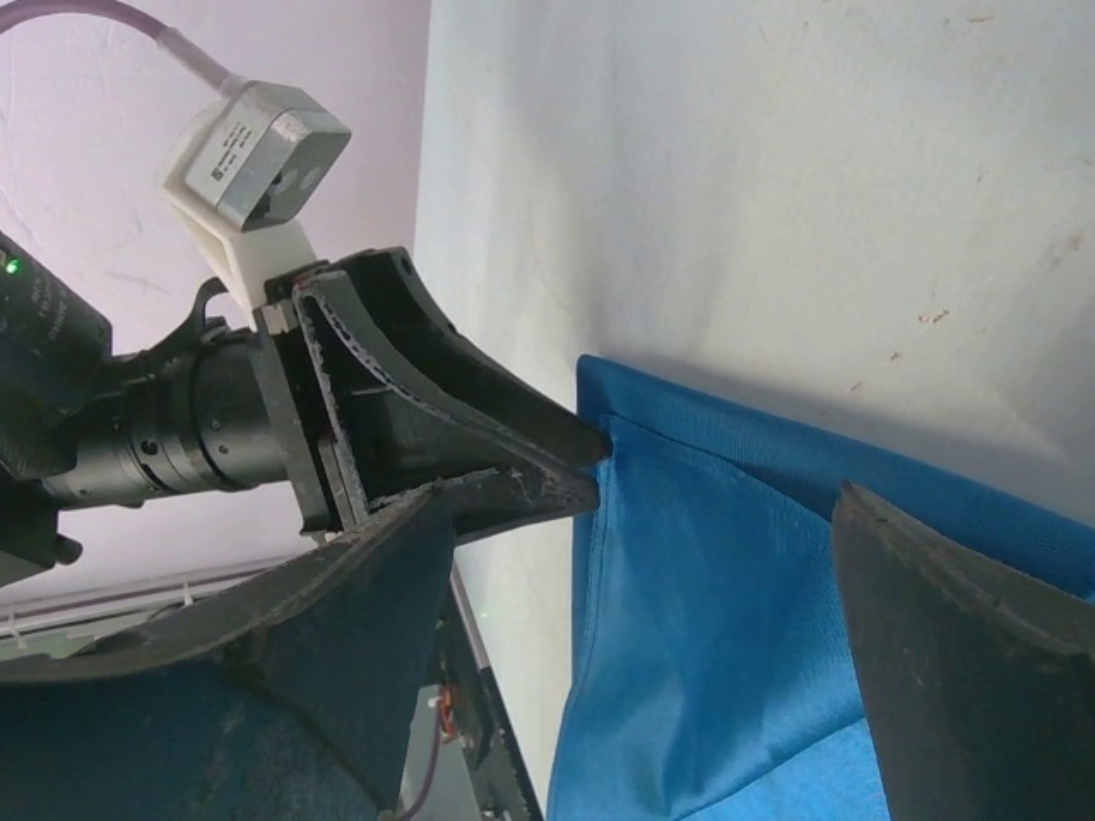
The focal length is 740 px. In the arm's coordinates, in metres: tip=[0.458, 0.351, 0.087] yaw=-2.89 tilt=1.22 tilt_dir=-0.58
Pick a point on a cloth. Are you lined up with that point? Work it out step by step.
Cloth: pixel (714, 731)
Spot straight below the gripper: (875, 464)
Gap right in the image ≈ -0.056 m
Gap up in the image ≈ -0.098 m
Image right, in the arm's axes = (cos(yaw), sin(yaw)) = (cos(-2.89), sin(-2.89)) = (-0.969, -0.249)
Image up, in the arm's axes = (-sin(yaw), cos(yaw)) = (0.249, -0.969)
Move = gap right × image right + gap up × image up = -0.056 × (-0.969, -0.249) + (-0.098) × (0.249, -0.969) = (0.030, 0.109) m
New position = tip + move = (0.458, 0.351) + (0.030, 0.109) = (0.488, 0.460) m
Length of the move = √(0.030² + 0.109²) = 0.113 m
Lined up (within 0.02 m)? 0.113 ≥ 0.02, so no
